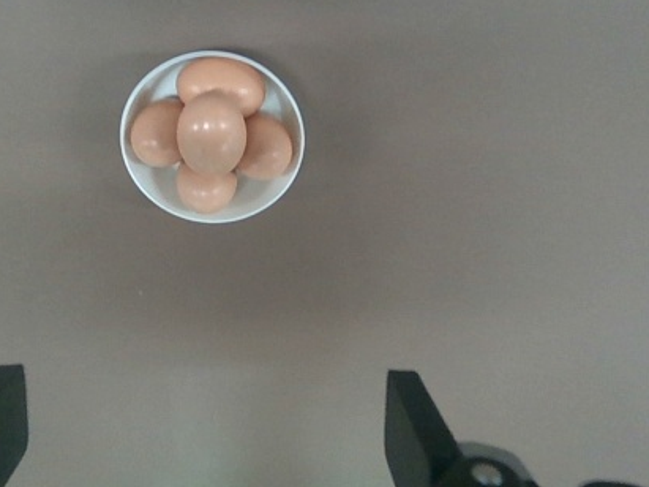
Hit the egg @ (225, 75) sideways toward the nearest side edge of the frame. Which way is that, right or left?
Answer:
Left
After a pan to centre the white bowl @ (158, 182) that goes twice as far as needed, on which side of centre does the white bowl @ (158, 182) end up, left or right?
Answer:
Right
